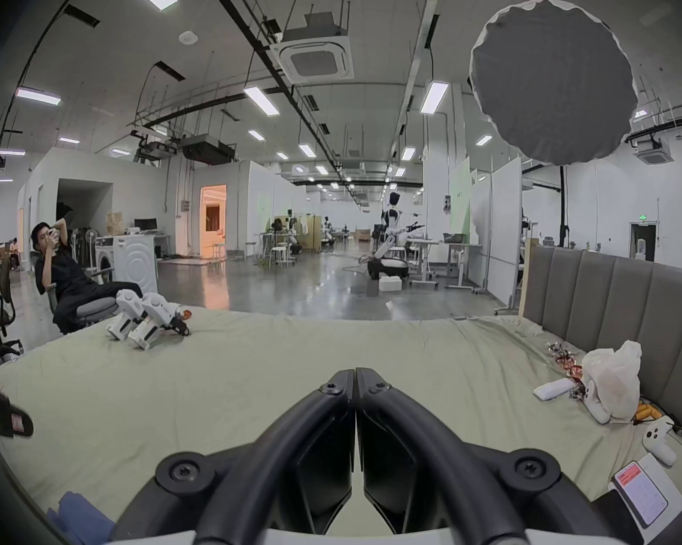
The real-world distance between point (314, 309) and point (246, 386) is approximately 7.2 ft.
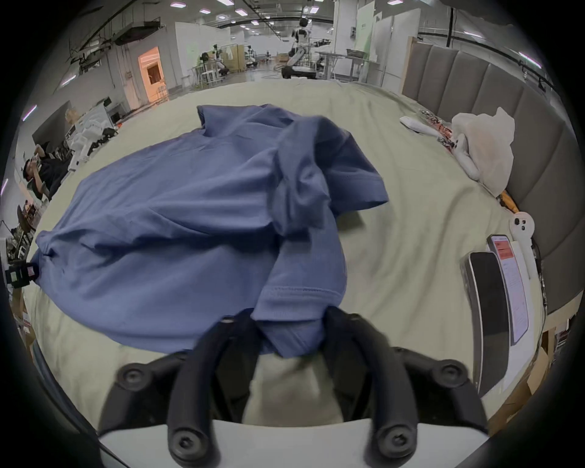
The real-world distance between point (214, 248) and point (375, 222) is approximately 0.5 ft.
